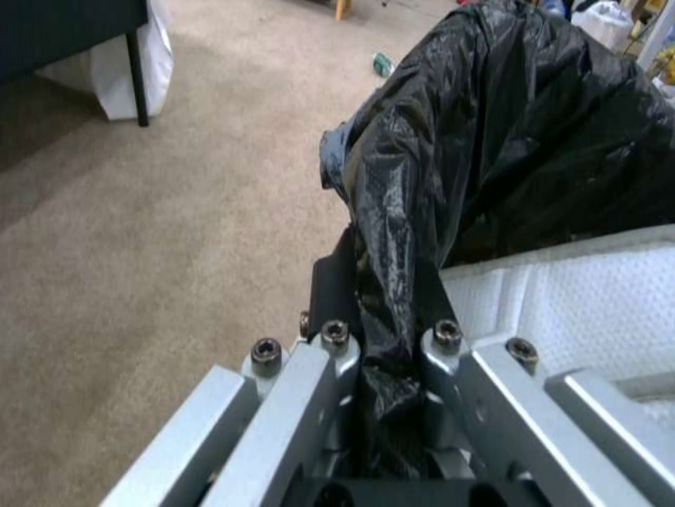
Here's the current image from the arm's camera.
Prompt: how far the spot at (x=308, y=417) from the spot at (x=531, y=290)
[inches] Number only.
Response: 7.2

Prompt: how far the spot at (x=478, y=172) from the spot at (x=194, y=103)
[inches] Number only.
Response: 40.9

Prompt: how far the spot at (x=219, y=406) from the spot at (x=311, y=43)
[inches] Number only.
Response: 66.6

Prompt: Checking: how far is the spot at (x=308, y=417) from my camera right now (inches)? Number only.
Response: 2.9

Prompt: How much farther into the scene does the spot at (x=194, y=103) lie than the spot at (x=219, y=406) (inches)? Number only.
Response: 37.4

